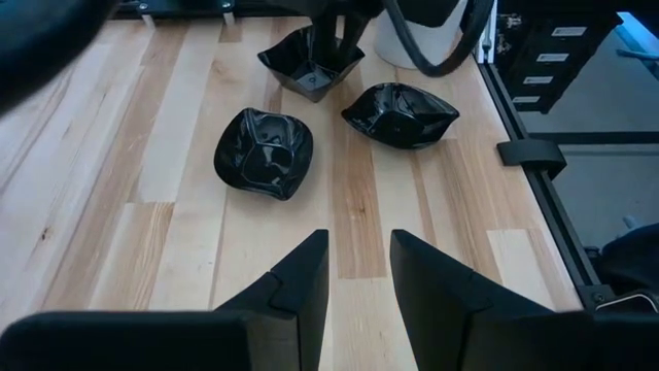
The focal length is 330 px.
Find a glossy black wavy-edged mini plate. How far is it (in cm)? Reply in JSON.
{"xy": [264, 153], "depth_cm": 29.5}
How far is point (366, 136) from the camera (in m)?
0.34
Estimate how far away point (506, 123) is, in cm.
34.9
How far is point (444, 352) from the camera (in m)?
0.07
